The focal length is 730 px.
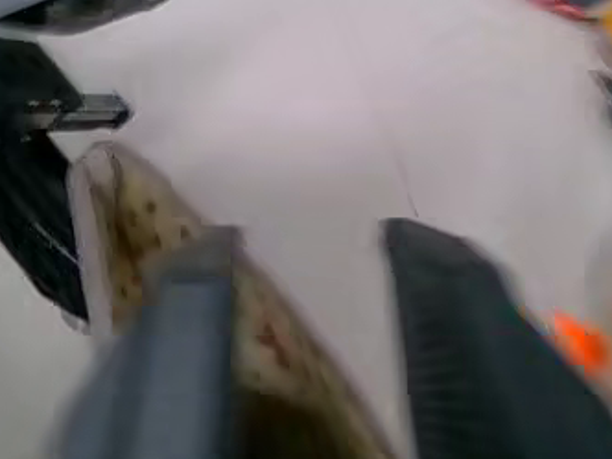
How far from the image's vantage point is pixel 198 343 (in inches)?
2.68

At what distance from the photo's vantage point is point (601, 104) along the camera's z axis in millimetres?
533

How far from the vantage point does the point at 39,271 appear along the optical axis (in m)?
0.215

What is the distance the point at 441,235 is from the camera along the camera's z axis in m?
0.095

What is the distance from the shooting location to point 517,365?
69 millimetres

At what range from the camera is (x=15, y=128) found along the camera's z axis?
21.9cm

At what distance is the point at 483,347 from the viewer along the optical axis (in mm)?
71

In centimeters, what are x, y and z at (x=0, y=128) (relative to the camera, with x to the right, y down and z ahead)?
(-9.2, -3.1, 21.5)

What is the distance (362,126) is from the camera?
1.426 feet

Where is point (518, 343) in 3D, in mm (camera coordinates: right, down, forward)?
(21, 11, 72)

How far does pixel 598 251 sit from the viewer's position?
0.418 meters
